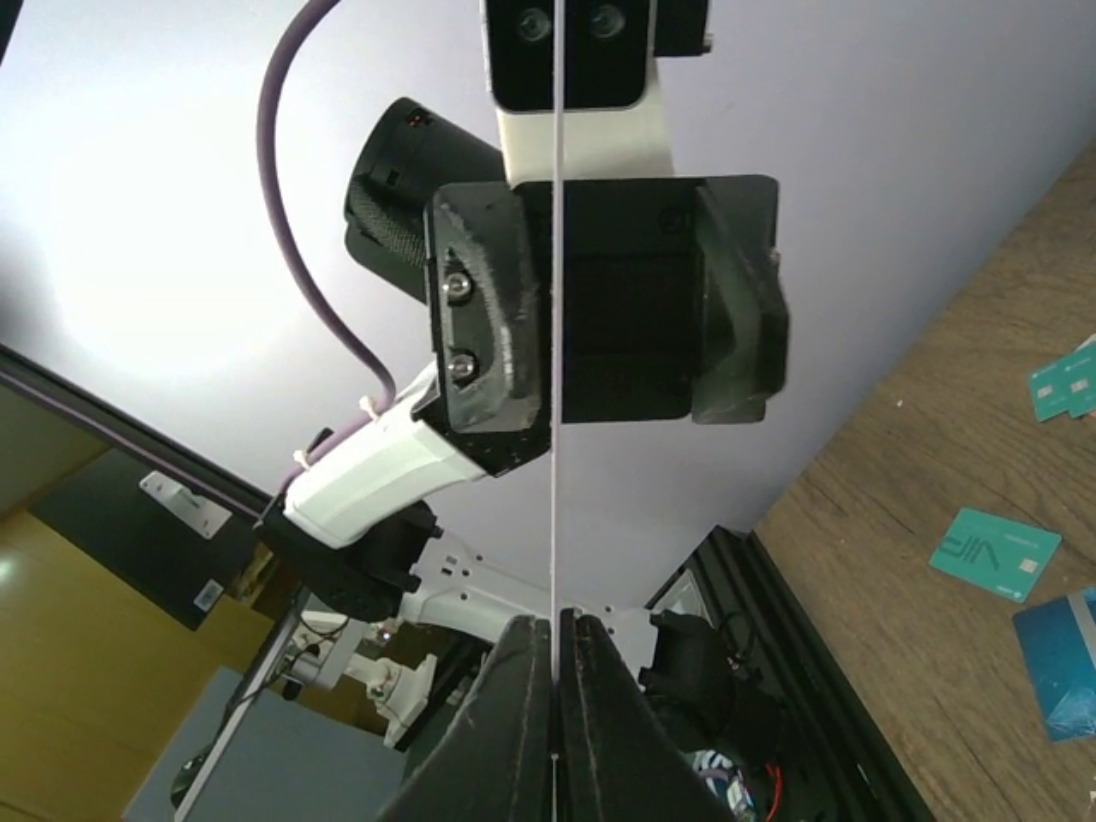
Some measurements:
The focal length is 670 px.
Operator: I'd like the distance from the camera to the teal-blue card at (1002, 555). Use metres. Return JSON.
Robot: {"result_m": 0.478}
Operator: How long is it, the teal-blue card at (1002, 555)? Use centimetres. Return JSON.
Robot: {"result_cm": 7.6}
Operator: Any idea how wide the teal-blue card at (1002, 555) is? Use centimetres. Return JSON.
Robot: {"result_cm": 5.4}
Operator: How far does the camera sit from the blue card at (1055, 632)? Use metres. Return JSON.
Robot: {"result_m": 0.417}
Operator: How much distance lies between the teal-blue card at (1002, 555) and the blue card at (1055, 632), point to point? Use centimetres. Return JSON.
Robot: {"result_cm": 7.1}
